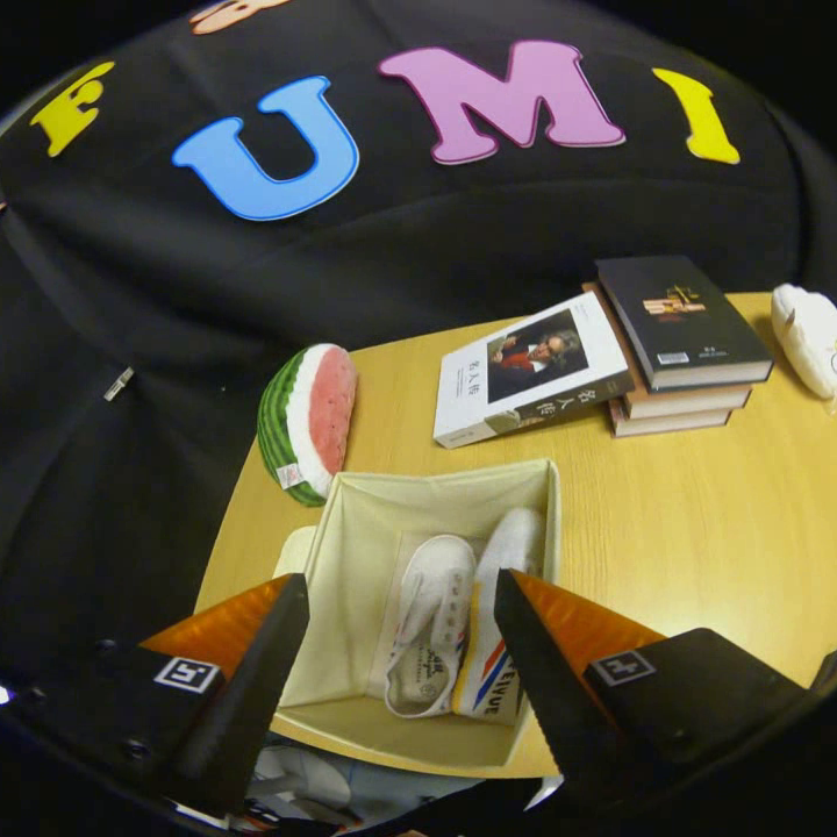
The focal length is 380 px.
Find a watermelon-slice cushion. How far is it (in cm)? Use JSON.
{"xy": [307, 421], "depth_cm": 52.7}
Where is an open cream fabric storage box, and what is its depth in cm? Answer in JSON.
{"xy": [359, 546], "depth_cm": 39.0}
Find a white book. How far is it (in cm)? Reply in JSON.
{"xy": [528, 371], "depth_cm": 45.1}
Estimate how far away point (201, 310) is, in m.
0.726
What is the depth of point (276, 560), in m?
0.556
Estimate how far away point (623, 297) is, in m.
0.417
